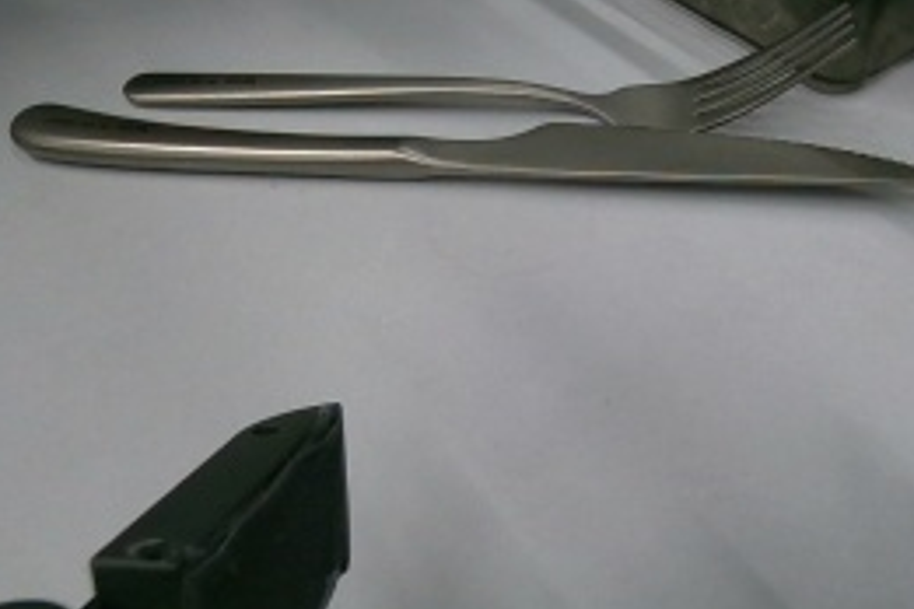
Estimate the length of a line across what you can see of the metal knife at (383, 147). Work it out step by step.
Real size ≈ 22.1 cm
Endpoints: (11, 135), (911, 166)
Apparent size = sqrt((911 - 11)^2 + (166 - 135)^2) = 901 px
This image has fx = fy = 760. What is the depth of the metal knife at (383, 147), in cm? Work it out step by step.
Distance from the camera = focal length * real size / apparent size = 760 * 22.1 / 901 = 18.6 cm
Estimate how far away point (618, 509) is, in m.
0.13
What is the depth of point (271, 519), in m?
0.07
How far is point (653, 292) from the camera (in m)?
0.16
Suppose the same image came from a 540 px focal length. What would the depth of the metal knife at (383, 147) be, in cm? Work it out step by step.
Distance from the camera = focal length * real size / apparent size = 540 * 22.1 / 901 = 13.2 cm
